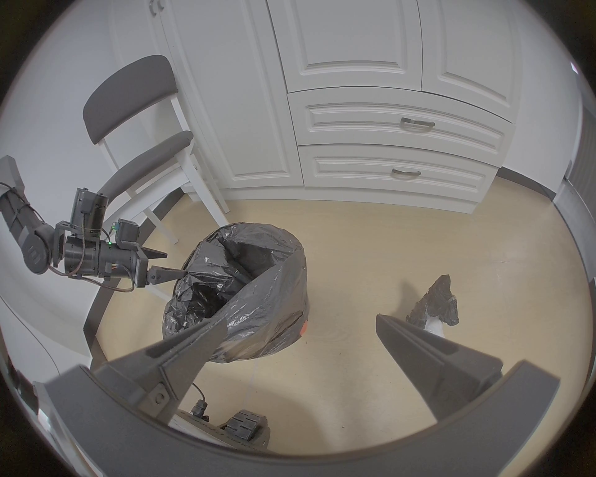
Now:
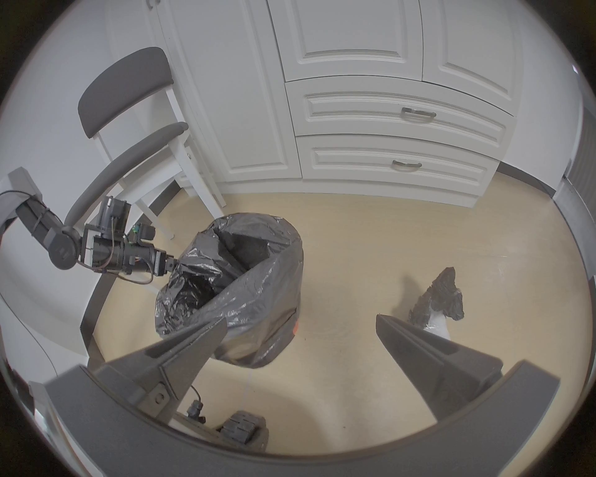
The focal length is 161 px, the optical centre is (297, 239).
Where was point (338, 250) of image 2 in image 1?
[338, 257]
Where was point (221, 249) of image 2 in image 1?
[227, 257]
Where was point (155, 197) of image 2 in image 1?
[159, 202]
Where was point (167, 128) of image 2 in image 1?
[174, 139]
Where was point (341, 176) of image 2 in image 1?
[342, 184]
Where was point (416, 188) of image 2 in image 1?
[415, 195]
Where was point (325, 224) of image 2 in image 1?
[326, 231]
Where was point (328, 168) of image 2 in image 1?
[329, 177]
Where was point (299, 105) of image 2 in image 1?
[301, 115]
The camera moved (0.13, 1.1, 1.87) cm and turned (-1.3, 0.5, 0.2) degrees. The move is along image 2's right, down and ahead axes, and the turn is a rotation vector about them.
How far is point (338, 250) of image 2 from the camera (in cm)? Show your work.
Same point in image 1: (338, 257)
Lens distortion: small
Corrected for the turn = (338, 257) rotated by (1.3, -0.5, -0.2) degrees = (336, 253)
Parallax in y = 253 - 250 = 3 px, too small to triangulate
Depth by eye ≈ 51.0 cm
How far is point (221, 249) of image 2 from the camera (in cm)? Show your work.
Same point in image 1: (227, 257)
Lens distortion: small
Corrected for the turn = (227, 257) rotated by (1.3, -0.5, -0.2) degrees = (226, 254)
Parallax in x = 226 - 221 = 5 px, too small to triangulate
Depth by eye ≈ 29.5 cm
